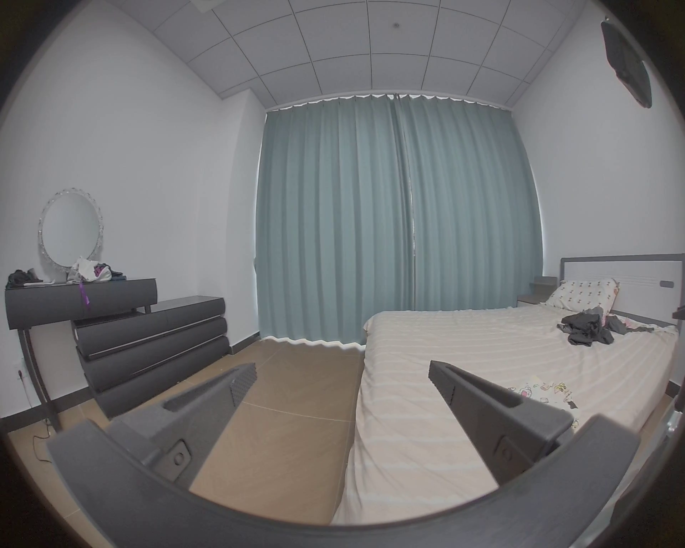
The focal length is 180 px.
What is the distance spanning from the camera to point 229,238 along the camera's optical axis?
5.122 feet

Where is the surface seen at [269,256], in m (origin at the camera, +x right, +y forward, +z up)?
(-0.782, 1.923, 0.196)

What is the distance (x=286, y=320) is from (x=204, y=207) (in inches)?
55.68

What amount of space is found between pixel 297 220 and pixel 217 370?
1.591 m

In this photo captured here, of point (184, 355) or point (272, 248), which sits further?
point (272, 248)

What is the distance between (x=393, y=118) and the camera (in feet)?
5.492

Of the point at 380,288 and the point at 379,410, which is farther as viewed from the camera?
the point at 380,288

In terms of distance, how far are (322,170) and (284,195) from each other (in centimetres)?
49.6

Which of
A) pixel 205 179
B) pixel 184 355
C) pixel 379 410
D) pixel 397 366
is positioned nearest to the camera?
pixel 379 410

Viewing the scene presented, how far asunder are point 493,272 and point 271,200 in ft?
8.212

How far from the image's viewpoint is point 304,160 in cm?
183.3

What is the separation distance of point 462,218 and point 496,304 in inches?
38.77

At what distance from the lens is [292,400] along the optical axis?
99.4cm

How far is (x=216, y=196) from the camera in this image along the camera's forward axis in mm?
1489

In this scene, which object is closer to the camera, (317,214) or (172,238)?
(172,238)

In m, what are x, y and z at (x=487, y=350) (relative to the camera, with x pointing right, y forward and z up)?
(0.652, 0.659, -0.341)

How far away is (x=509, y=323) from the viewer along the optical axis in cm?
93.7

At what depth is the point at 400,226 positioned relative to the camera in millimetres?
1708

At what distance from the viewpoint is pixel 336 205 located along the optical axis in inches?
71.55

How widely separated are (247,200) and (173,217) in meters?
0.794

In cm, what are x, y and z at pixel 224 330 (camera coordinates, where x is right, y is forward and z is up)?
(-106.9, 148.5, -51.0)

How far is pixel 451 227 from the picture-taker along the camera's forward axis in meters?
1.643

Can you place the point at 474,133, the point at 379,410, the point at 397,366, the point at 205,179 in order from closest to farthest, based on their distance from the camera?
the point at 379,410
the point at 397,366
the point at 205,179
the point at 474,133
